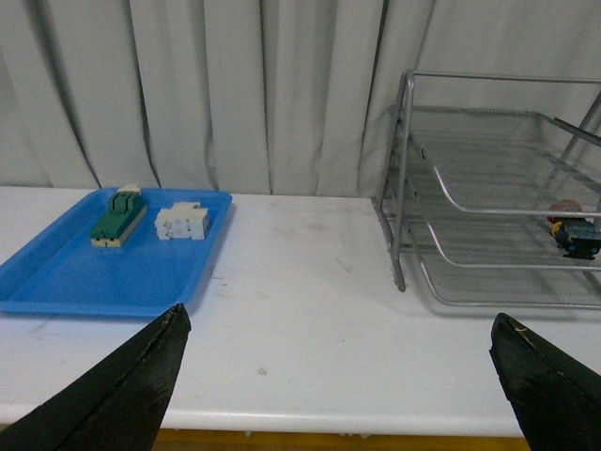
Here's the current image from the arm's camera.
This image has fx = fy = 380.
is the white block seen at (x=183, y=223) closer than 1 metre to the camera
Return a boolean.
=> true
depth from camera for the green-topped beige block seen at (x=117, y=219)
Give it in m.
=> About 0.607 metres from the camera.
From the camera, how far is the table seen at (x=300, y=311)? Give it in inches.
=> About 18.8 inches from the camera.
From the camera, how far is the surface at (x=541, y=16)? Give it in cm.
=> Roughly 57.4 centimetres from the viewpoint.
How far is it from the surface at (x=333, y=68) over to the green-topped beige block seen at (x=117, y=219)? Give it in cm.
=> I'd say 42.6 centimetres.
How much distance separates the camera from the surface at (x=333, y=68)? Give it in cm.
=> About 60.0 centimetres.
